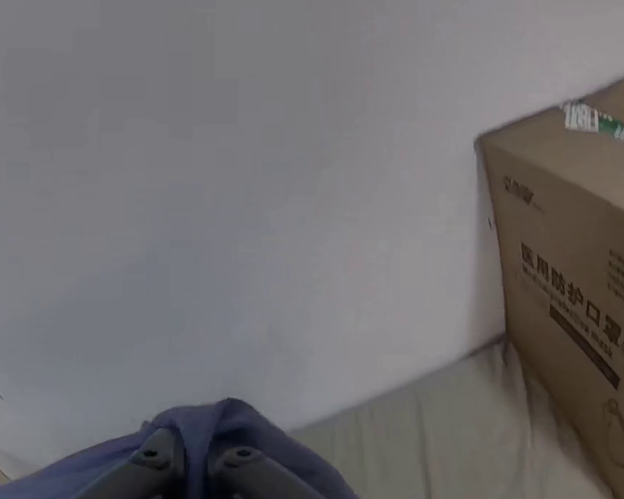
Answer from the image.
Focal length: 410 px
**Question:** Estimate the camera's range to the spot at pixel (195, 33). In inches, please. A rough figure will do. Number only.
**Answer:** 24

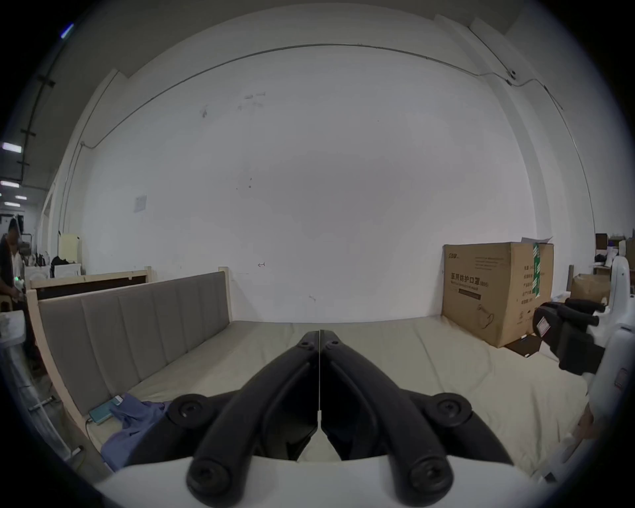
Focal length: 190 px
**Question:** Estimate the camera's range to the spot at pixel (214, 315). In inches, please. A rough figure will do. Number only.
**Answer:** 38

